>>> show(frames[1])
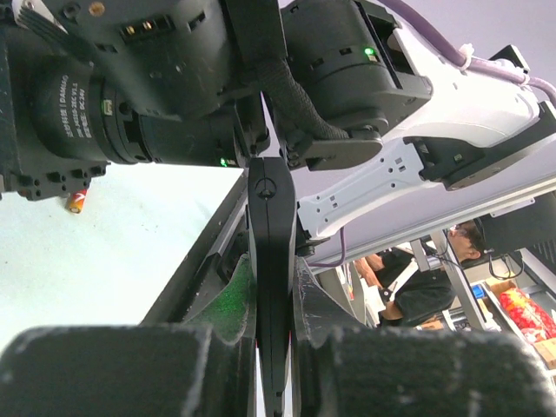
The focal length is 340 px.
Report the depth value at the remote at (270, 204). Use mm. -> about 96 millimetres
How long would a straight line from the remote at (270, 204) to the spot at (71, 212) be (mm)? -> about 284 millimetres
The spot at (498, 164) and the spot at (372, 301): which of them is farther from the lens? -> the spot at (372, 301)
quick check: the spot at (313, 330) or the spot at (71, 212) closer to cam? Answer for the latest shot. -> the spot at (313, 330)
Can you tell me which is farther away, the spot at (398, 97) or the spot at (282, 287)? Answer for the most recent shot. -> the spot at (398, 97)
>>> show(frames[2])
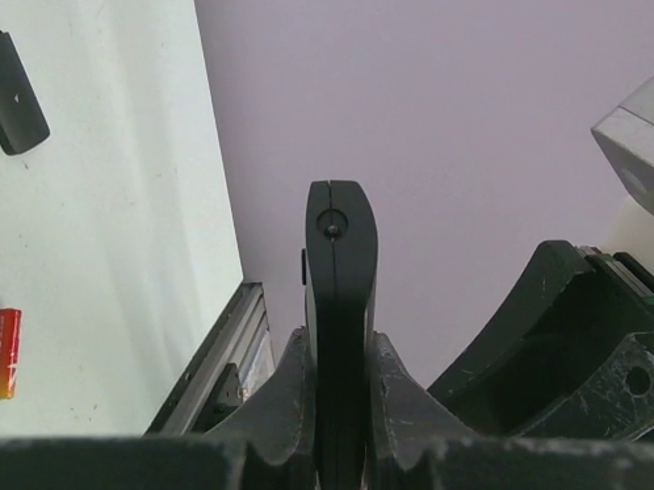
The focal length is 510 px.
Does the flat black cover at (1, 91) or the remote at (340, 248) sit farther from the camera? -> the flat black cover
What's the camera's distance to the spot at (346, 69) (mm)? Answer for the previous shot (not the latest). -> about 157 millimetres
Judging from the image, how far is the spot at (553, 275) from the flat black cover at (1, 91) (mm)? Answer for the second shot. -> about 275 millimetres
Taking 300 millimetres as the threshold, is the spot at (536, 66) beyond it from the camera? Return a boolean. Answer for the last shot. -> true
